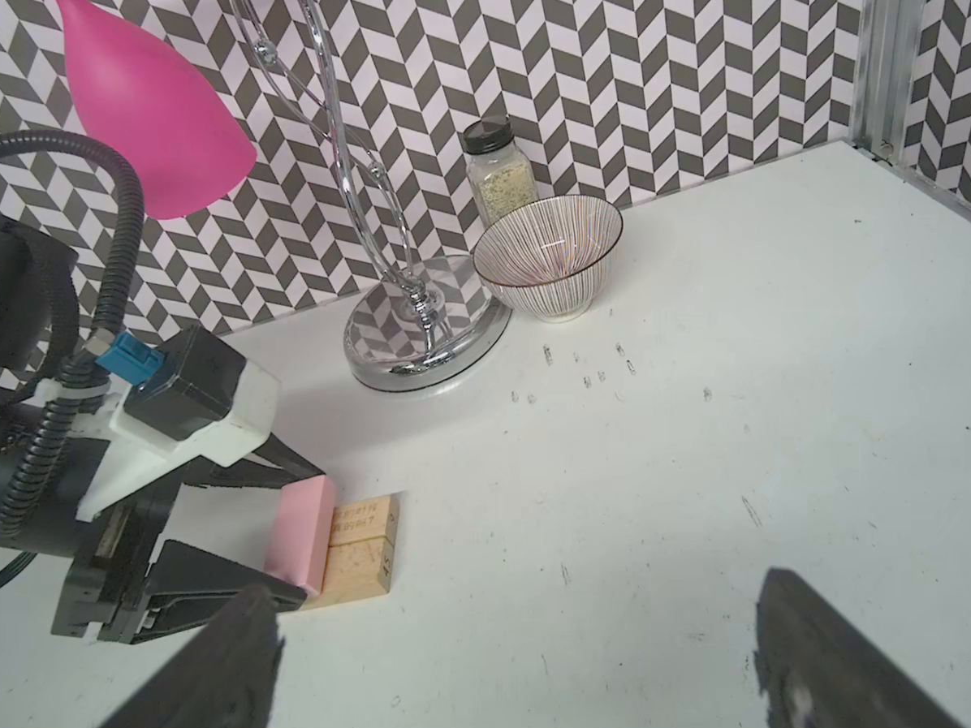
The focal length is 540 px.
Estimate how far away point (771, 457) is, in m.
0.292
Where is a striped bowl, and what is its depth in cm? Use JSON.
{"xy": [543, 253], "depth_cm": 45.3}
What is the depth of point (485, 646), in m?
0.258
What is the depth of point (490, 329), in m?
0.423
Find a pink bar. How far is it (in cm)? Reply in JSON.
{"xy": [299, 537], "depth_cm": 30.0}
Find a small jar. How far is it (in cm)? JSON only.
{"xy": [500, 172], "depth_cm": 45.2}
